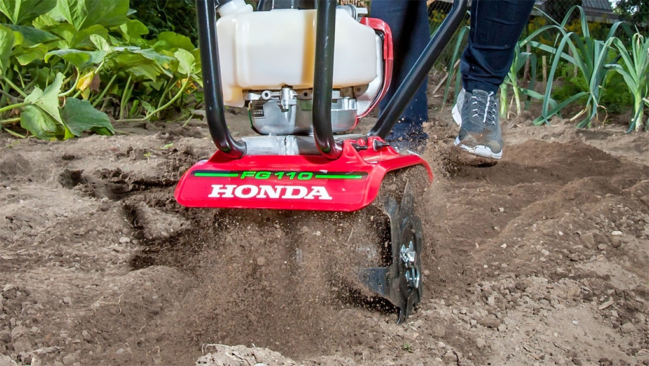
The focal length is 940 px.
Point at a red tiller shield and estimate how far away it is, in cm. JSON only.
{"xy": [291, 180], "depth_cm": 110.8}
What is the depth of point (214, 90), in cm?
108.2
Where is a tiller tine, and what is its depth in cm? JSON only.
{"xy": [401, 258], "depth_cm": 114.8}
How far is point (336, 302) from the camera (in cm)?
114.6
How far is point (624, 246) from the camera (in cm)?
141.5
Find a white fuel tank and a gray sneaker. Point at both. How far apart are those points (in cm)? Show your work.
White fuel tank: pixel (288, 52), depth ≈ 111.3 cm
Gray sneaker: pixel (480, 124), depth ≈ 155.9 cm
Gap in the image plane ≈ 30.8 cm
Depth gap = 155.9 - 111.3 = 44.6 cm
Distance = sqrt(gap in the image plane^2 + depth gap^2) = sqrt(30.8^2 + 44.6^2) = 54.2 cm
